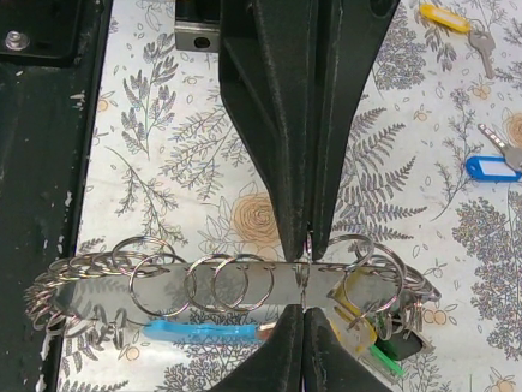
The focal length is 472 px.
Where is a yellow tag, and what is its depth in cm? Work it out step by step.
Position in the image: (447, 17)
Edges: (419, 6), (472, 31)
Apparent size = √((472 − 419)² + (31 − 6)²) = 59 px
Actual size ≈ 5.2 cm
Distance = focal length × actual size ÷ apparent size = 472 × 5.2 ÷ 59 = 41.6 cm
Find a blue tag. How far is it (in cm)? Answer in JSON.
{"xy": [492, 166], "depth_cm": 36.0}
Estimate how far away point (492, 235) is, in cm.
34.2
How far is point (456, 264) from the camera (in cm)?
32.7
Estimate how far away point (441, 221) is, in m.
0.34
